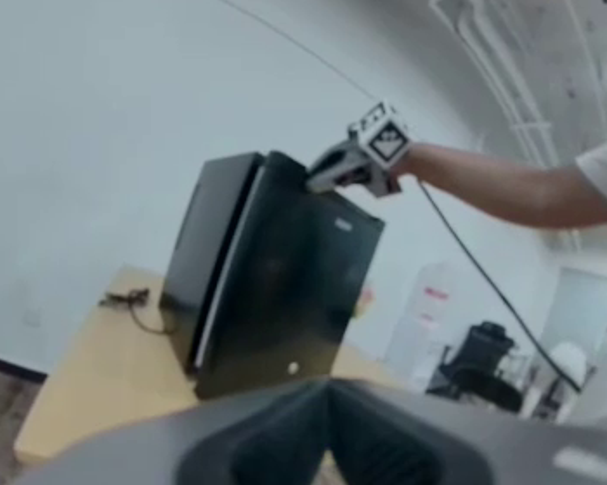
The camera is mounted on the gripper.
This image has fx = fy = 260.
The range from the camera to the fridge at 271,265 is 49cm.
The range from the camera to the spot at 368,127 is 38cm.
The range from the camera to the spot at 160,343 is 57cm.
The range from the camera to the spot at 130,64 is 96cm.
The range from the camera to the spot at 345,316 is 66cm.
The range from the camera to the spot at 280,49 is 126cm.
